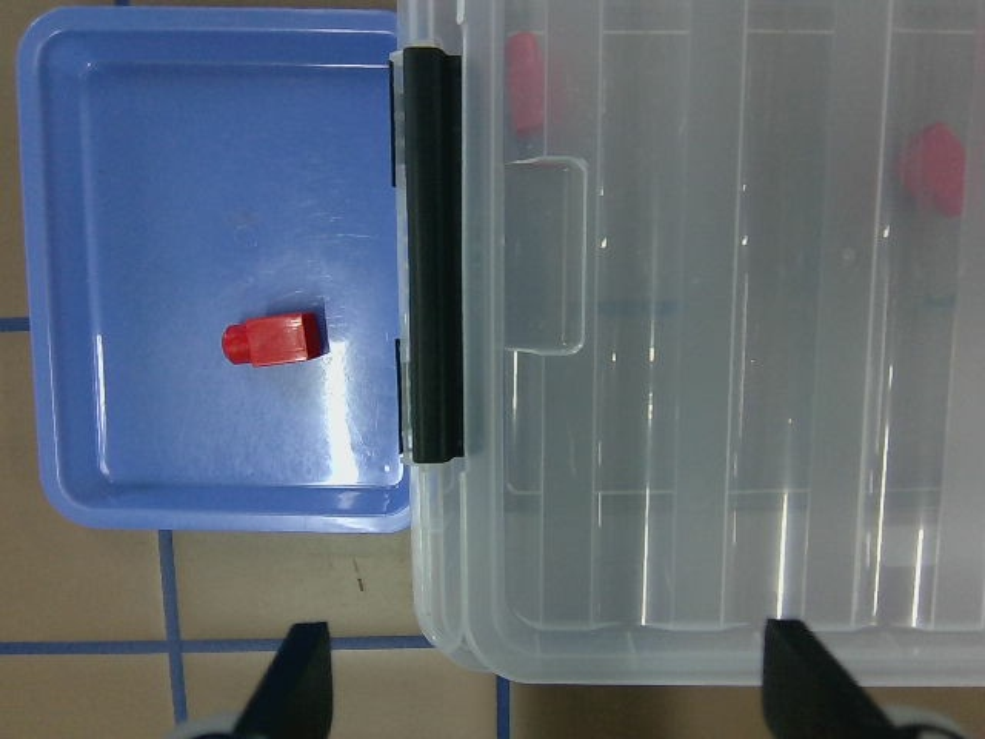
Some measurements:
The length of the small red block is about 63 millimeters.
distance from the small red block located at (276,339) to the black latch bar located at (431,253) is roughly 191 millimeters
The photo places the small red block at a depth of 458 millimeters.
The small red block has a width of 32 millimeters.
